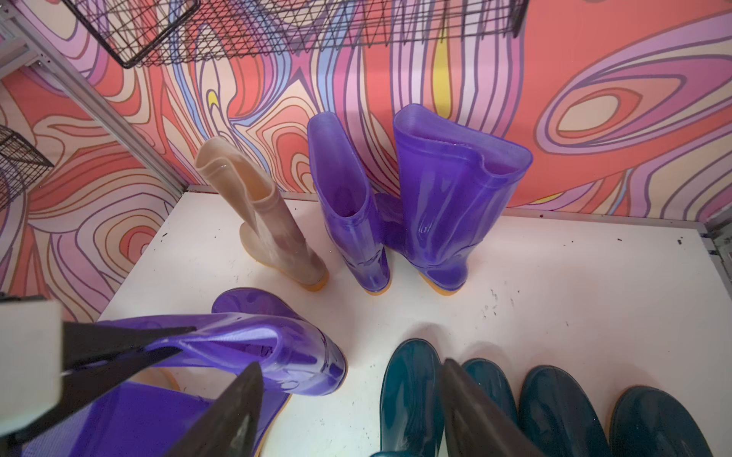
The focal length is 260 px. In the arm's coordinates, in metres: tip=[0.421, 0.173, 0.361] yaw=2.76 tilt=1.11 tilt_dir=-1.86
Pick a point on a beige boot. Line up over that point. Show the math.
Beige boot: at (273, 240)
Going straight down, the gripper lands at: (395, 414)
Offset right in the picture ≈ -0.148 m
Offset up in the picture ≈ 0.185 m
Picture right, in the arm's axes = (cos(yaw), sin(yaw)) = (cos(2.76), sin(2.76)) = (-0.928, 0.372)
Picture up, in the arm's axes = (-sin(yaw), cos(yaw)) = (-0.372, -0.928)
Move = offset right · picture right + offset up · picture up = -0.148 · (-0.928, 0.372) + 0.185 · (-0.372, -0.928) = (0.069, -0.227) m
Target = tip + move = (0.421, 0.173) + (0.069, -0.227) = (0.490, -0.054) m
Distance to move = √(0.069² + (-0.227)²) = 0.237 m
Lined up already (within 0.02 m)? 0.237 ≥ 0.02, so no
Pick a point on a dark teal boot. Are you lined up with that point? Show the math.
Dark teal boot: at (654, 429)
Going straight down, the gripper lands at: (395, 414)
Offset right in the picture ≈ 0.284 m
Offset up in the picture ≈ -0.011 m
Picture right, in the arm's axes = (cos(yaw), sin(yaw)) = (cos(2.76), sin(2.76)) = (-0.928, 0.372)
Picture up, in the arm's axes = (-sin(yaw), cos(yaw)) = (-0.372, -0.928)
Move = offset right · picture right + offset up · picture up = 0.284 · (-0.928, 0.372) + (-0.011) · (-0.372, -0.928) = (-0.259, 0.116) m
Target = tip + move = (0.421, 0.173) + (-0.259, 0.116) = (0.162, 0.289) m
Distance to move = √((-0.259)² + 0.116²) = 0.284 m
Lined up (within 0.02 m)? 0.284 ≥ 0.02, so no
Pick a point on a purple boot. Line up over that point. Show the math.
Purple boot: at (354, 226)
Going straight down, the gripper lands at: (395, 414)
Offset right in the picture ≈ -0.018 m
Offset up in the picture ≈ 0.135 m
Picture right, in the arm's axes = (cos(yaw), sin(yaw)) = (cos(2.76), sin(2.76)) = (-0.928, 0.372)
Picture up, in the arm's axes = (-sin(yaw), cos(yaw)) = (-0.372, -0.928)
Move = offset right · picture right + offset up · picture up = -0.018 · (-0.928, 0.372) + 0.135 · (-0.372, -0.928) = (-0.034, -0.132) m
Target = tip + move = (0.421, 0.173) + (-0.034, -0.132) = (0.387, 0.041) m
Distance to move = √((-0.034)² + (-0.132)²) = 0.136 m
Lined up already (within 0.02 m)? 0.136 ≥ 0.02, so no
